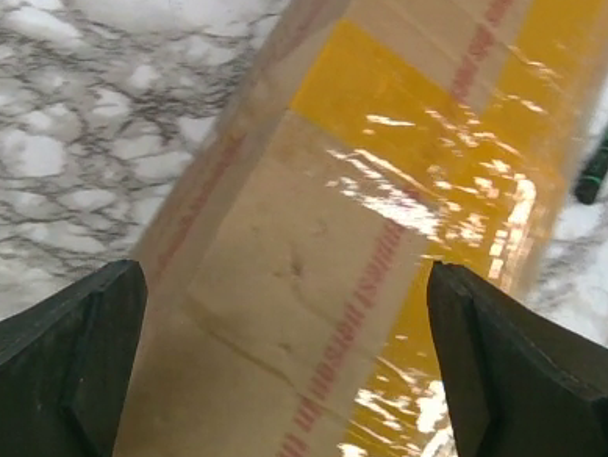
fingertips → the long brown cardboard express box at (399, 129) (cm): 10
